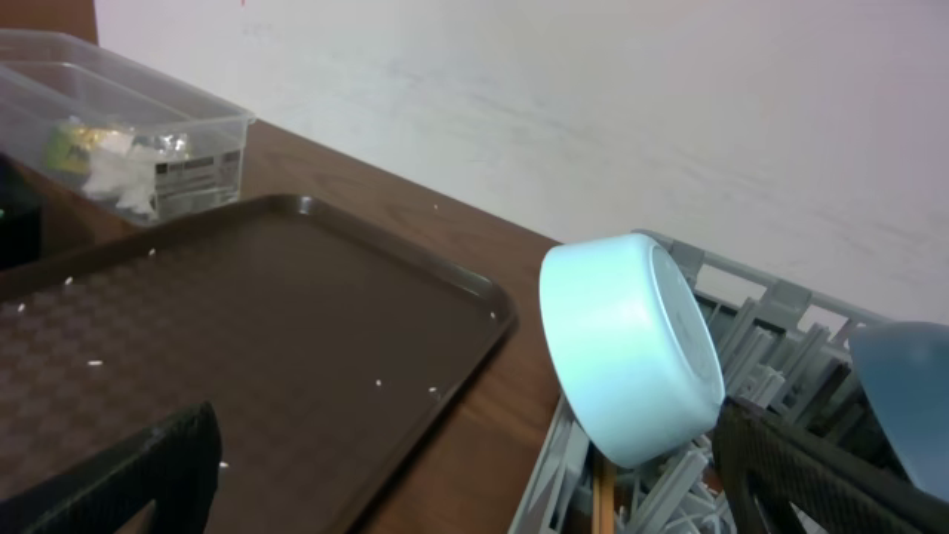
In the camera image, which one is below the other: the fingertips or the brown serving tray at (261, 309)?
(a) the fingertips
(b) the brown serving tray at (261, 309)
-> (a)
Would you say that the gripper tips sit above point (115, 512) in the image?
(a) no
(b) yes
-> (b)
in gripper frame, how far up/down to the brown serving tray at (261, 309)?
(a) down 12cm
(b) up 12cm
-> (a)
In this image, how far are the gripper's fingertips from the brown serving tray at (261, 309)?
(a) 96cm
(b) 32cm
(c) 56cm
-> (b)
